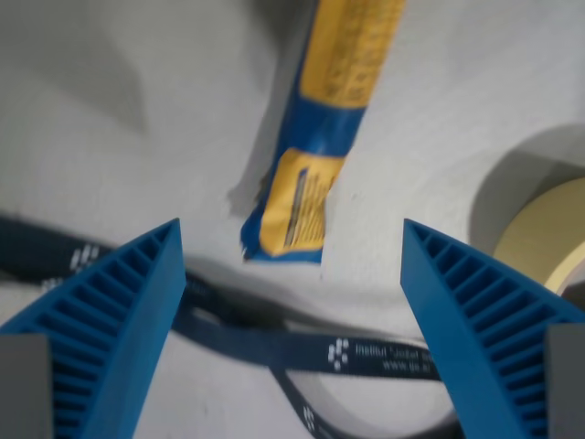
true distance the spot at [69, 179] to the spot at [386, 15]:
15.9cm.
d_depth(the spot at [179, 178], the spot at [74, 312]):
15.4cm.
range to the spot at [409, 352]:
29.3cm.
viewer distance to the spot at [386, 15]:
20.4cm.
